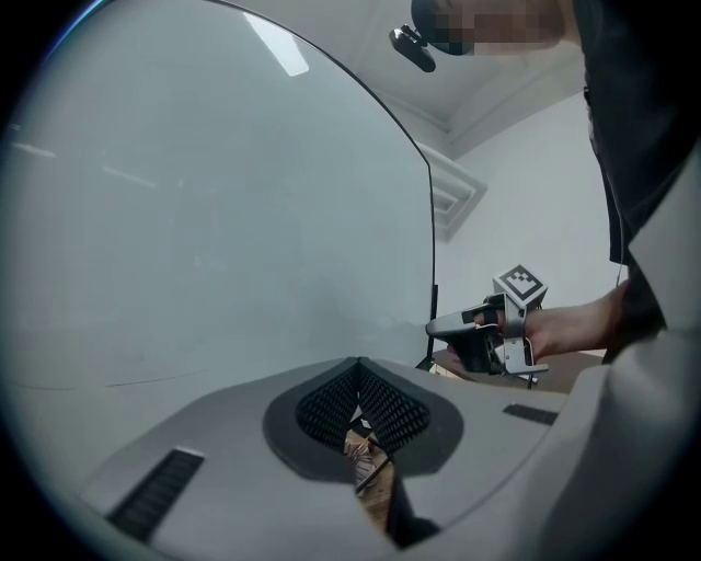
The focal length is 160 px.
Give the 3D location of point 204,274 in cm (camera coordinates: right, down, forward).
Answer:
(-15.7, -0.5, 13.9)

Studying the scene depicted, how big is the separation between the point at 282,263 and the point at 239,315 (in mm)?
83

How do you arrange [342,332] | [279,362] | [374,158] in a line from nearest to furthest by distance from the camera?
[279,362] < [342,332] < [374,158]

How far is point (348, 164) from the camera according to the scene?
0.29 meters

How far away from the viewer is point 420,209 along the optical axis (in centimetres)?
55.1

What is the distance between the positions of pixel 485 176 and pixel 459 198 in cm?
33.3

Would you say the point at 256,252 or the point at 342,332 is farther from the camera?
the point at 342,332

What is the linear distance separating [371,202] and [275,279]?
26.4 cm

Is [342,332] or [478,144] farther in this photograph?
[478,144]

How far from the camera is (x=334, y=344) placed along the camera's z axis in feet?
0.90

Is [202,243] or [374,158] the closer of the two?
[202,243]

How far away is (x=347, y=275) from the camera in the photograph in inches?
11.63

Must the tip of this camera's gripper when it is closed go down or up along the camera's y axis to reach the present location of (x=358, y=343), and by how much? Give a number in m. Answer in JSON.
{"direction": "down", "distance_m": 0.078}

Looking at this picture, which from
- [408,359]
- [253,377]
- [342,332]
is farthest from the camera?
[408,359]

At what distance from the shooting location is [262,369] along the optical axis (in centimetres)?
18.4

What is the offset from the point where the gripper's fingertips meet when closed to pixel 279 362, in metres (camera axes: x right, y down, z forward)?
(-0.109, 0.061, 0.092)

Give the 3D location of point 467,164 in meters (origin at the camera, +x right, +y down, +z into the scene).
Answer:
(1.166, -1.169, 1.294)

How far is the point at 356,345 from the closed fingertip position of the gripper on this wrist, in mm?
220

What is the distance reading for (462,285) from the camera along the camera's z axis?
56.74 inches

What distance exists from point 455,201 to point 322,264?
1827 mm

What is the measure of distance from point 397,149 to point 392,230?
0.29 meters

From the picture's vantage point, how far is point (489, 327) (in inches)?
7.32

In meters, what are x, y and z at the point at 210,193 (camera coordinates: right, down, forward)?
(-0.157, -0.094, 0.137)

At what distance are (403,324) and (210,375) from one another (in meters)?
0.45

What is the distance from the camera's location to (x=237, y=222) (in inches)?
6.40

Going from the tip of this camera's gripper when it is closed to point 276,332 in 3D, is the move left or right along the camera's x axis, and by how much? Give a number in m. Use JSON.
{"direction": "left", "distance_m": 0.109}

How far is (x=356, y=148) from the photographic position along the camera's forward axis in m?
0.30
